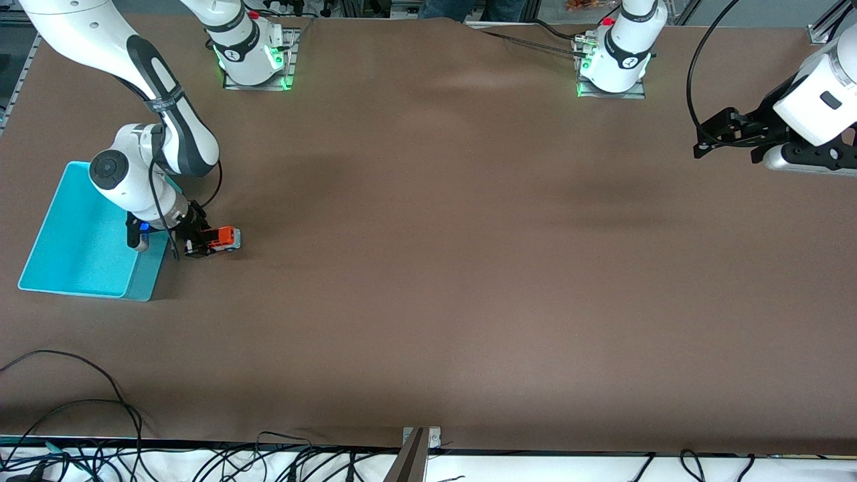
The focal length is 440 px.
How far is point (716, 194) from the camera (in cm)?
114.7
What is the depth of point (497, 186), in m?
1.150
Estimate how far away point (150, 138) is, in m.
0.798
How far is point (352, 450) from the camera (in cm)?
95.9
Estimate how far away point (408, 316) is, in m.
1.044
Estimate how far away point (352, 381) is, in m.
0.994
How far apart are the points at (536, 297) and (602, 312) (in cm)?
15.8
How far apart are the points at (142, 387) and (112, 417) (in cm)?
8.2
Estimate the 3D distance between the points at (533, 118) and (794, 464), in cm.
101.1
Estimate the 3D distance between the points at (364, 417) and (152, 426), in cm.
46.9
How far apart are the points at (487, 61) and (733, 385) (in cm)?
102.6
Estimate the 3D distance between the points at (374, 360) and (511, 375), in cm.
31.6
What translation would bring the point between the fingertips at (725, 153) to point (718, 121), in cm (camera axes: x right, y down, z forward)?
-6.3, -2.8, -7.8
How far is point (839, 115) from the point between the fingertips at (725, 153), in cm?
21.5
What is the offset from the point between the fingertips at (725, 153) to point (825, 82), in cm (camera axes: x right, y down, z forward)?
-3.9, -3.2, -21.0
